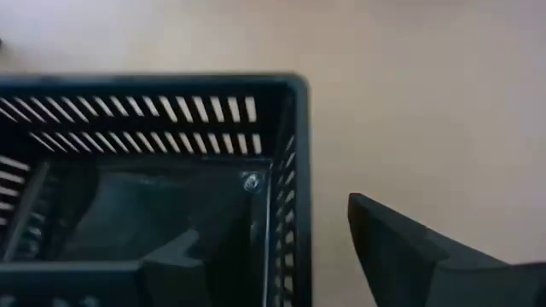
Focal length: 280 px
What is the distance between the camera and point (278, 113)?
10.8 centimetres from the camera.
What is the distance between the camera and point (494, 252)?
12.1 centimetres from the camera.
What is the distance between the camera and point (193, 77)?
9.5 centimetres from the camera.
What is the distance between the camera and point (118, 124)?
11.7 centimetres from the camera.
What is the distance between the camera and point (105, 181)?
14.0 centimetres from the camera.
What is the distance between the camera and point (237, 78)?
9.4 centimetres from the camera.
